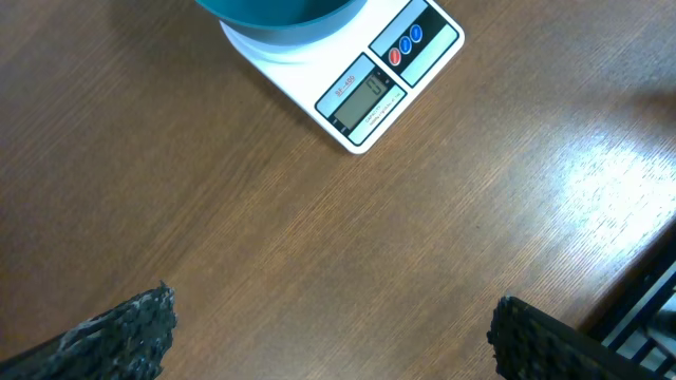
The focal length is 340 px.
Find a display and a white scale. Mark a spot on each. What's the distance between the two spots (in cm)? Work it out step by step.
Display: at (372, 89), depth ≈ 31.0 cm
White scale: at (355, 75), depth ≈ 30.9 cm
Offset across the image ≈ 1.9 cm
Depth offset = 31.0 - 30.9 = 0.1 cm
Straight-line distance = sqrt(offset across the image^2 + depth offset^2) = sqrt(1.9^2 + 0.1^2) = 1.9 cm
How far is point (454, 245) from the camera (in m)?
0.32
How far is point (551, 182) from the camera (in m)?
0.32
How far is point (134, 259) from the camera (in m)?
0.33
